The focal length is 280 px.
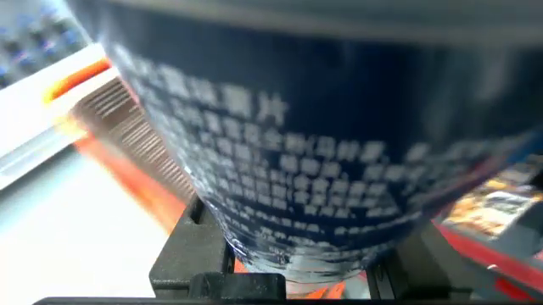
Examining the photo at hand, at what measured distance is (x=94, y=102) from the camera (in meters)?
0.55

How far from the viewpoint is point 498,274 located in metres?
0.60

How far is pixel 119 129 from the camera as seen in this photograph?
0.56m

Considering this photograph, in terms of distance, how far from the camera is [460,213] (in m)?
0.58
